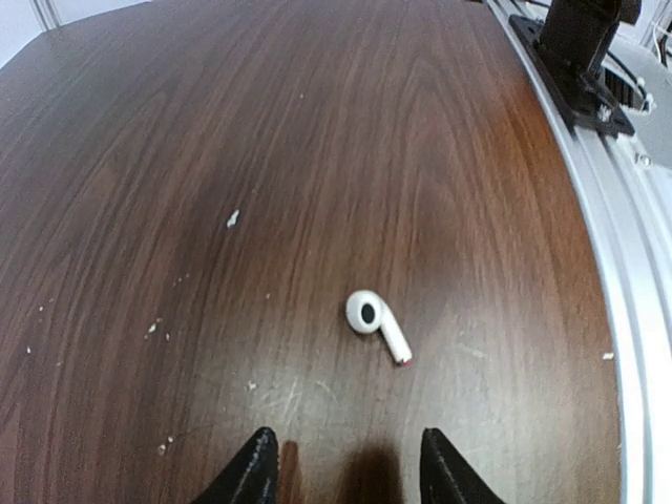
Question: Is the white earbud at (370, 314) inside 3in of the manipulator's finger tips?
Answer: Yep.

